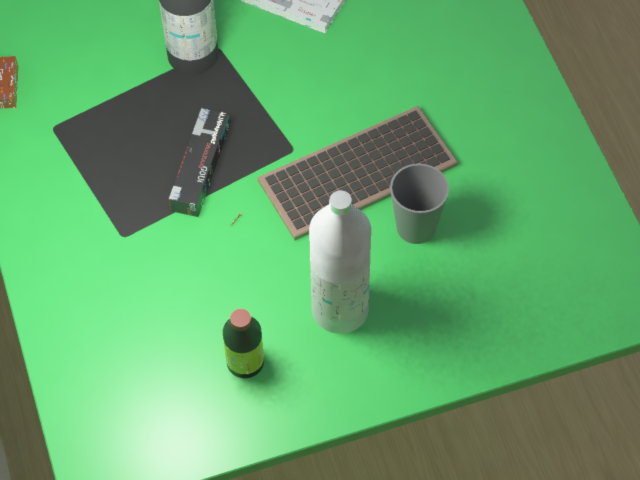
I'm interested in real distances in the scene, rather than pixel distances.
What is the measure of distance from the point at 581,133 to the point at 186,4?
0.683 metres

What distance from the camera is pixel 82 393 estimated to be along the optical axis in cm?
229.5

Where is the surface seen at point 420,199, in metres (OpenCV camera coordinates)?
(0.160, -0.064, 2.430)

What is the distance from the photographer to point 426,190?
2.408m

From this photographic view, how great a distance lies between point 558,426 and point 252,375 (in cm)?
108.6

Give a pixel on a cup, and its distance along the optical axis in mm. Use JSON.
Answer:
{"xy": [418, 196], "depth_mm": 2425}

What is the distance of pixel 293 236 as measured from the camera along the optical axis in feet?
7.948

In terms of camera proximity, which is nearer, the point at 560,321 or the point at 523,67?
the point at 560,321

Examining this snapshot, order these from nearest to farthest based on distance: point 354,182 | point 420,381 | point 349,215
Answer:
point 349,215 → point 420,381 → point 354,182

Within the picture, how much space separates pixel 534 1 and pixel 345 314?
1.721 meters

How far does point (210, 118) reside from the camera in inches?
98.77

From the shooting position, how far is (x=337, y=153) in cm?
249.6

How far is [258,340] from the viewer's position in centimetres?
222.9

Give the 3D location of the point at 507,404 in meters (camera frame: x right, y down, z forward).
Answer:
(0.394, 0.346, 3.216)

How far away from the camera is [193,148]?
2.478 meters

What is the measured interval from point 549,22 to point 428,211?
5.120ft

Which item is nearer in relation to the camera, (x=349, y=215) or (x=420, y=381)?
(x=349, y=215)

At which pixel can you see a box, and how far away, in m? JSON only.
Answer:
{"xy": [199, 163], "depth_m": 2.463}

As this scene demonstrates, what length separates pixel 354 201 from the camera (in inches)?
96.37
